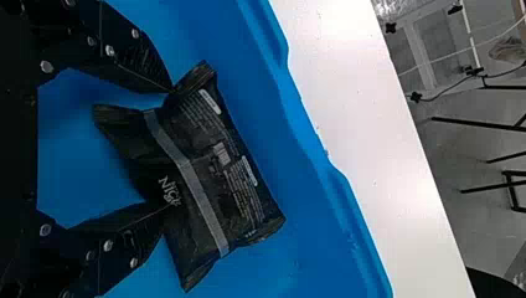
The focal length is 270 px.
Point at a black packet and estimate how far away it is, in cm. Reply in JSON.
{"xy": [178, 142], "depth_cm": 17.9}
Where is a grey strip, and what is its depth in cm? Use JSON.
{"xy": [181, 162], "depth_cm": 17.9}
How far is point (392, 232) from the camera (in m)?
0.307
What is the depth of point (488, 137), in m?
1.871
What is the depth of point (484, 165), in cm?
184.7
